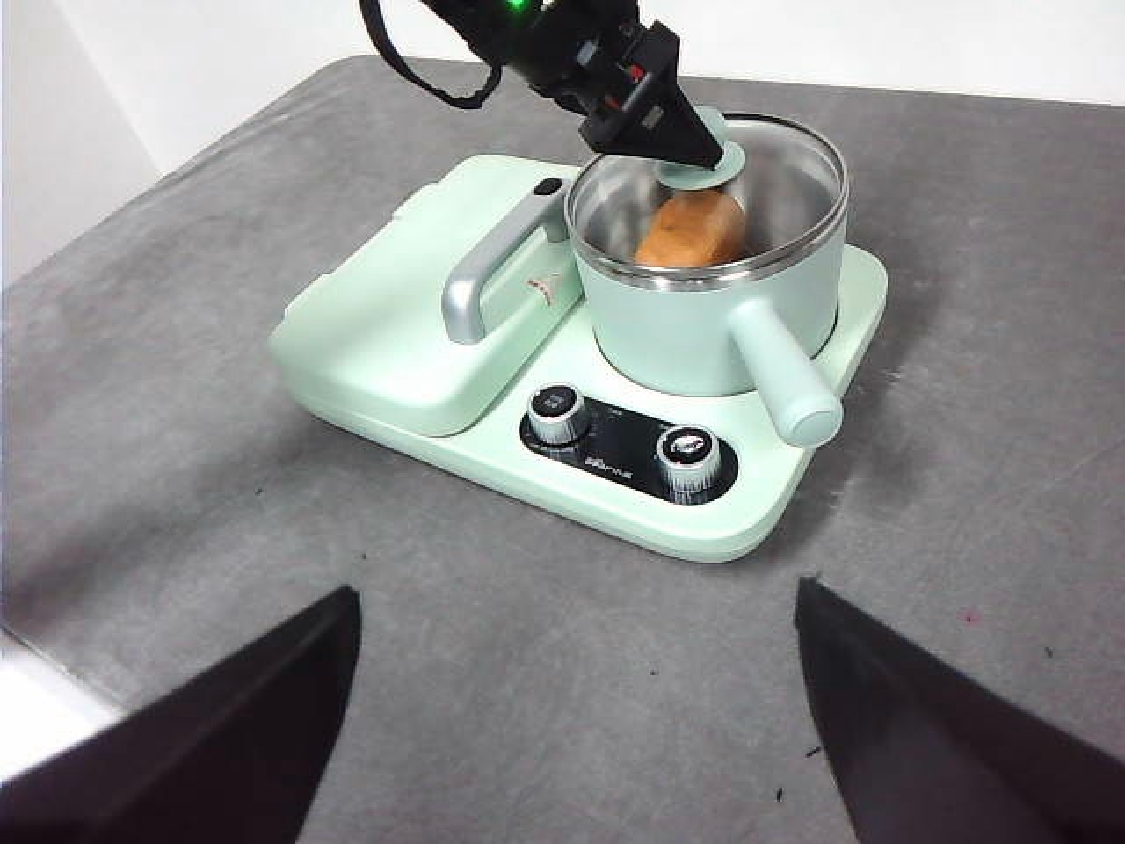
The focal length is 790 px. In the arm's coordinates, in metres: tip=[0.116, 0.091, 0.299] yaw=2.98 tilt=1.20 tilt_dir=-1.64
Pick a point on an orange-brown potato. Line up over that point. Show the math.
Orange-brown potato: pixel (695, 229)
Spot straight below the gripper: below the picture
Gap right in the picture ≈ 0.037 m
Gap up in the picture ≈ 0.321 m
Picture right, in the arm's axes = (cos(yaw), sin(yaw)) = (cos(2.98), sin(2.98)) = (-0.987, 0.161)
Picture up, in the arm's axes = (-sin(yaw), cos(yaw)) = (-0.161, -0.987)
Move = gap right * picture right + gap up * picture up = 0.037 * (-0.987, 0.161) + 0.321 * (-0.161, -0.987) = (-0.088, -0.311) m
Target = tip + move = (0.116, 0.091) + (-0.088, -0.311) = (0.028, -0.220) m
Distance to move = sqrt((-0.088)^2 + (-0.311)^2) = 0.323 m
Lined up to begin with (within 0.02 m)? 0.323 >= 0.02, so no
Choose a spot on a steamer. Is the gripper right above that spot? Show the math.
Steamer: pixel (705, 334)
Spot straight below the gripper: below the picture
Gap right in the picture ≈ 0.033 m
Gap up in the picture ≈ 0.273 m
Picture right, in the arm's axes = (cos(yaw), sin(yaw)) = (cos(2.98), sin(2.98)) = (-0.987, 0.161)
Picture up, in the arm's axes = (-sin(yaw), cos(yaw)) = (-0.161, -0.987)
Move = gap right * picture right + gap up * picture up = 0.033 * (-0.987, 0.161) + 0.273 * (-0.161, -0.987) = (-0.077, -0.264) m
Target = tip + move = (0.116, 0.091) + (-0.077, -0.264) = (0.039, -0.173) m
Distance to move = sqrt((-0.077)^2 + (-0.264)^2) = 0.275 m
Lined up (within 0.02 m)? 0.275 >= 0.02, so no
